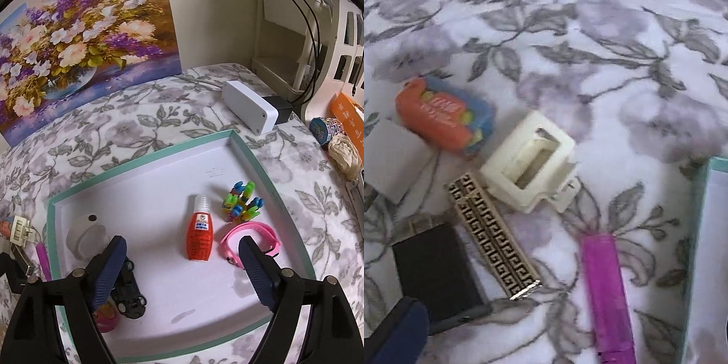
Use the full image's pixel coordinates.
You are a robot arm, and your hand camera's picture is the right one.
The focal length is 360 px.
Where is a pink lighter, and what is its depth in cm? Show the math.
Position in the image: (608, 306)
Endpoints: (589, 307), (627, 300)
Apparent span = sqrt((627 - 589)^2 + (307 - 300)^2) = 39 px
True span ≈ 2.1 cm
Distance from the camera = focal length * true span / apparent span = 360 * 2.1 / 39 = 19.4 cm
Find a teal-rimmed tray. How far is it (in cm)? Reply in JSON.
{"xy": [692, 281], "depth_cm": 17.5}
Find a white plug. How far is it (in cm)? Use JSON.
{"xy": [385, 164], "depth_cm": 19.5}
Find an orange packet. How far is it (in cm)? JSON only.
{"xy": [443, 113], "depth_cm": 21.5}
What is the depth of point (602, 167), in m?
0.227
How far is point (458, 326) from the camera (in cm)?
18.7
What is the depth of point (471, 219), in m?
0.196
